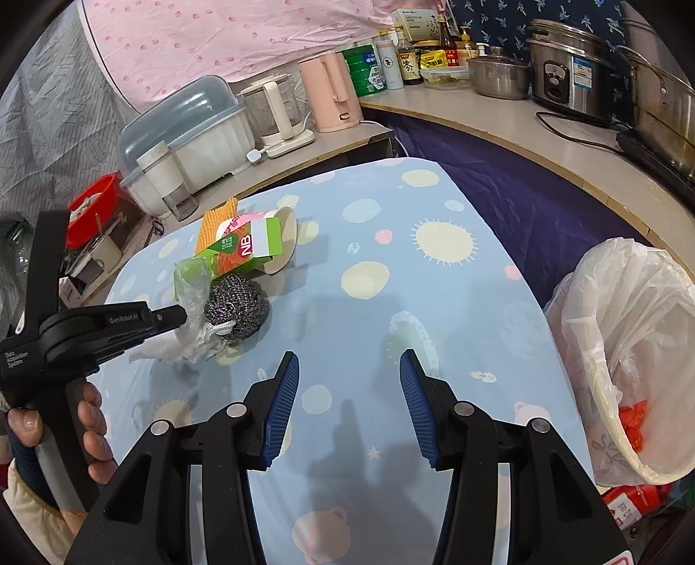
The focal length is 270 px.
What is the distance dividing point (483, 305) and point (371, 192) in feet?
0.703

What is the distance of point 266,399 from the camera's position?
0.085 m

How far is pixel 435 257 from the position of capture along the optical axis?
0.826 feet

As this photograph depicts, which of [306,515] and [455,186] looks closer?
[306,515]

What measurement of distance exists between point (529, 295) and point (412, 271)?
114 mm

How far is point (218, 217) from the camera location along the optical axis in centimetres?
35.7

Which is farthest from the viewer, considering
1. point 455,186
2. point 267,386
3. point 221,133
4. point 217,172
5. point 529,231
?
point 217,172

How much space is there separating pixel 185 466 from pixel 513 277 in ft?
0.891

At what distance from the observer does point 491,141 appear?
0.354 m

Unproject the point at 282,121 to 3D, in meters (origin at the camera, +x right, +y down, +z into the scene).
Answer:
(-0.172, -0.434, 0.574)

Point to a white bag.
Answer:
(639, 347)

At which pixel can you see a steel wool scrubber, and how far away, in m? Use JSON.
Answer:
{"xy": [236, 306], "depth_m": 0.214}

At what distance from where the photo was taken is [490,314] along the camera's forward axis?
203 mm

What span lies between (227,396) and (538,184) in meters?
0.561

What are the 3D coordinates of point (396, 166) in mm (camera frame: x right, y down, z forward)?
(73, -195, 382)

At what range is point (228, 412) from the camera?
0.240ft

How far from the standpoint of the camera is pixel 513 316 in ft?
0.646

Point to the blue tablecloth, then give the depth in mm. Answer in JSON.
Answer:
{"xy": [434, 304], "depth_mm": 220}

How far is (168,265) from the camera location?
0.374 m

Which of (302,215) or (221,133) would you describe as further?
(221,133)
